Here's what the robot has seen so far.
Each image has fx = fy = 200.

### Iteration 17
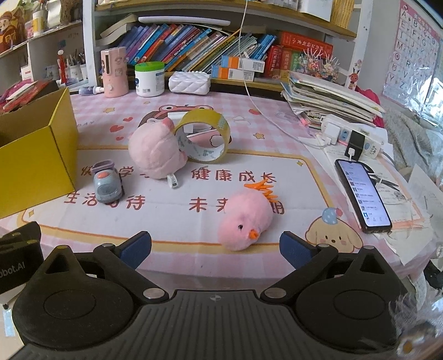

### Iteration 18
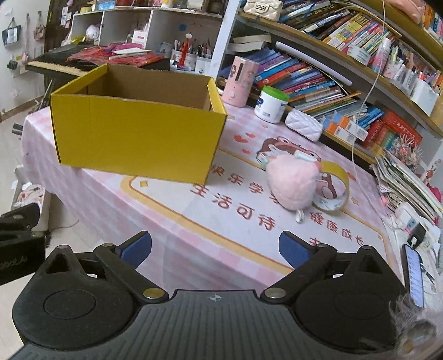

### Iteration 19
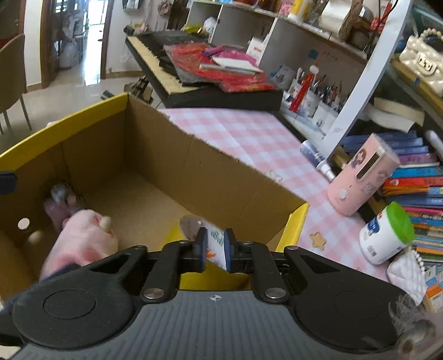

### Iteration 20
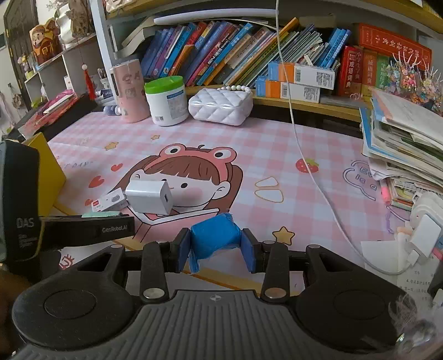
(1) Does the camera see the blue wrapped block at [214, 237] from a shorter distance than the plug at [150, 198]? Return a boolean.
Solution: True
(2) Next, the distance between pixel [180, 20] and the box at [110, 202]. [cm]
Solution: Around 46.1cm.
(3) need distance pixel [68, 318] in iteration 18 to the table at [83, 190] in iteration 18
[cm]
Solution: Around 31.9cm.
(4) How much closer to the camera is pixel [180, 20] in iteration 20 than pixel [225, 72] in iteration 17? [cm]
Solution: 22.1cm.
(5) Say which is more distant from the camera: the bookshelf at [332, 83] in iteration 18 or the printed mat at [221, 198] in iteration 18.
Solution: The bookshelf.
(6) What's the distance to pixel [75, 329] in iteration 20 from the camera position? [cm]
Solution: Around 3.4cm.
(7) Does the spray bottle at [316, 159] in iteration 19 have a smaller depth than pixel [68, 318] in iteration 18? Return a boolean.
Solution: False
